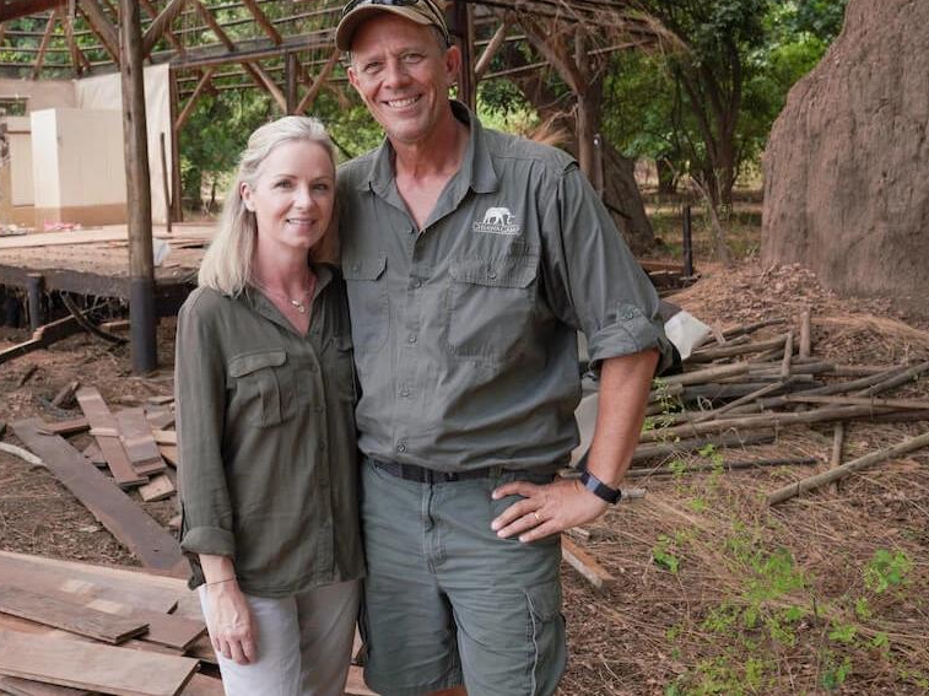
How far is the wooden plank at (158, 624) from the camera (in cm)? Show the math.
Edge pixels: (113, 613), (205, 635)
True span: about 31.6 cm
Apparent span = sqrt((205 - 113)^2 + (635 - 613)^2) = 95 px
Focal length: about 1120 px
Depth = focal length * true span / apparent span = 1120 * 31.6 / 95 = 372.5 cm
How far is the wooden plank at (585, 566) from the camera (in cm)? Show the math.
Edge pixels: (561, 543), (611, 588)
True span: about 27.1 cm
Apparent span = sqrt((611 - 561)^2 + (588 - 543)^2) = 67 px
Depth = focal length * true span / apparent span = 1120 * 27.1 / 67 = 453.0 cm
